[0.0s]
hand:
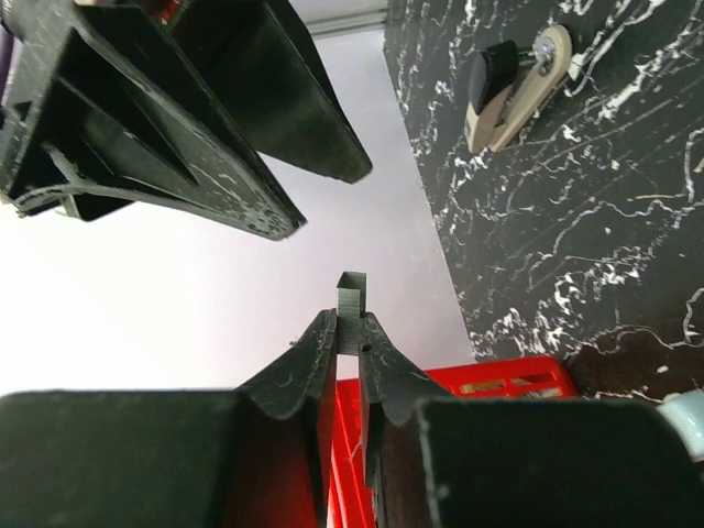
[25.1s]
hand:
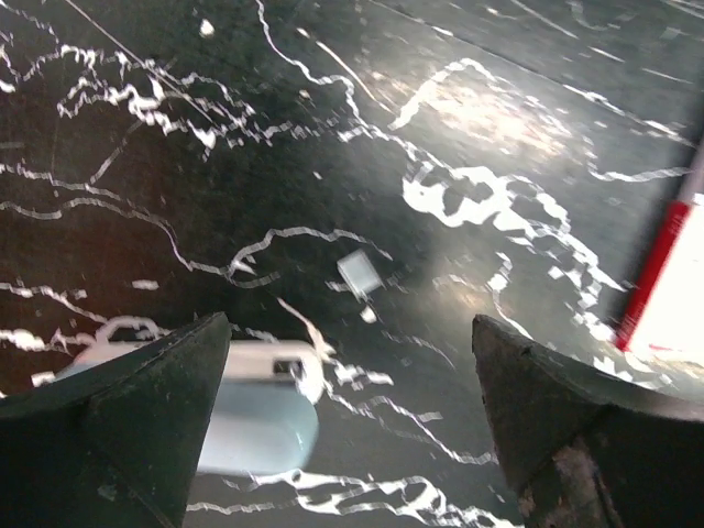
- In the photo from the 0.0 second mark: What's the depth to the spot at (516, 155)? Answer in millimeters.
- ~420 millimeters.
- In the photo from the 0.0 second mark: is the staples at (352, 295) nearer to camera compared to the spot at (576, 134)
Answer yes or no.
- Yes.
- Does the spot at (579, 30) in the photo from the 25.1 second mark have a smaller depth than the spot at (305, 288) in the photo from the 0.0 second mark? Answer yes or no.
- Yes.
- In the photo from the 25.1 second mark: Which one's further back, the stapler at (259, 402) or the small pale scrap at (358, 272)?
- The small pale scrap.
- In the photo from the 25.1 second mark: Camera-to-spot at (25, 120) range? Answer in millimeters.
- ~156 millimeters.
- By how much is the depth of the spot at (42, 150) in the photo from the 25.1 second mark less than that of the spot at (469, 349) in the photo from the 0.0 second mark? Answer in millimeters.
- 546 millimeters.
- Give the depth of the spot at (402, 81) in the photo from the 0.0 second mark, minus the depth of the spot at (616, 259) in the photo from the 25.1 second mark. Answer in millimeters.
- 570 millimeters.
